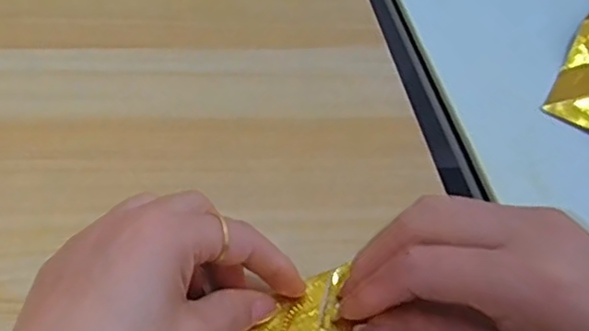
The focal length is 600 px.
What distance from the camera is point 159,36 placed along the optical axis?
336 millimetres

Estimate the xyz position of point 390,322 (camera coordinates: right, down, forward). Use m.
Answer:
(0.035, 0.059, 0.245)

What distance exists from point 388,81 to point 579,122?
10.1 cm

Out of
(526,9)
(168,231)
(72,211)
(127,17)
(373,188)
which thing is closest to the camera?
(168,231)

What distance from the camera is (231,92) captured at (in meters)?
0.324

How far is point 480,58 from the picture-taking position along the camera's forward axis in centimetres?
36.4

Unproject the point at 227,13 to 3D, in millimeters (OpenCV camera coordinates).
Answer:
(-42, -94, 360)

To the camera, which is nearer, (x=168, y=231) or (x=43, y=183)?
(x=168, y=231)

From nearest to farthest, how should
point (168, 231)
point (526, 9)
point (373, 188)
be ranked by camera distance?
point (168, 231) < point (373, 188) < point (526, 9)

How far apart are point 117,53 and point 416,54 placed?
0.592 ft

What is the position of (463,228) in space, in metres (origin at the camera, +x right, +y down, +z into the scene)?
(0.060, 0.022, 0.233)

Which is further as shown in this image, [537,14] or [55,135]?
[537,14]

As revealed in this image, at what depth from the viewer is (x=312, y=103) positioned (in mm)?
332

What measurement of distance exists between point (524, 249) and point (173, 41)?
0.213 meters

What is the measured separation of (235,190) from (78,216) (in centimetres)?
7.5

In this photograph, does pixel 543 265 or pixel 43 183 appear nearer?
pixel 543 265

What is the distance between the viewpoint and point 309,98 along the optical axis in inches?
13.12

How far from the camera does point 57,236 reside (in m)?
0.252

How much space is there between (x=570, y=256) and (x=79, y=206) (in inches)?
7.57

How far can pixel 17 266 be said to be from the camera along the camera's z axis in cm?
24.2

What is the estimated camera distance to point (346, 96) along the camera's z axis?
33.9cm

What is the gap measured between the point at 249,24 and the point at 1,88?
15.1cm

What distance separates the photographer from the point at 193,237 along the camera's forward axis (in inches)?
8.17
